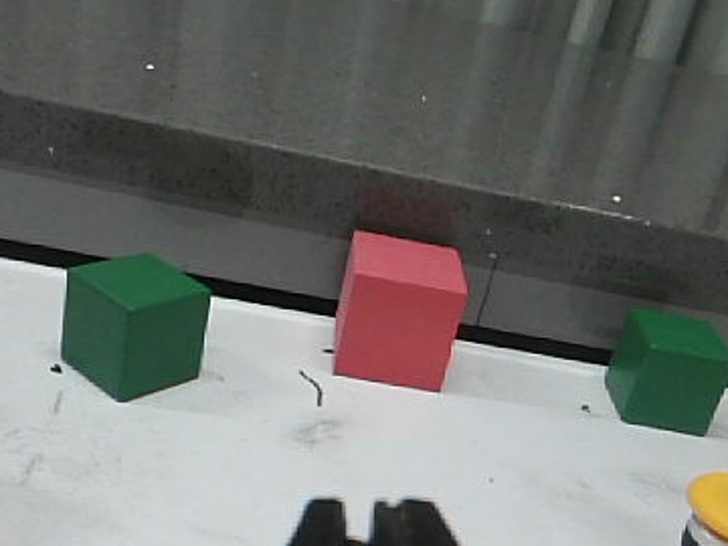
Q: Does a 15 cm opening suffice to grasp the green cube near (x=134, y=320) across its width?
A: Yes
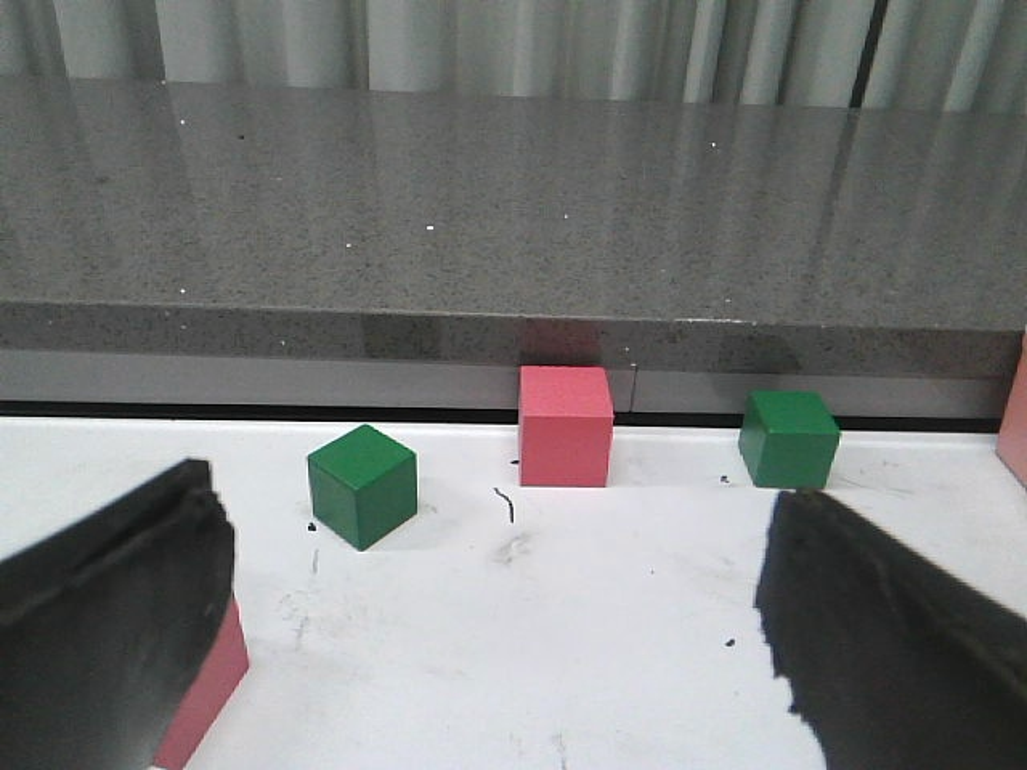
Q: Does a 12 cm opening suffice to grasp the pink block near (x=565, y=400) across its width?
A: Yes
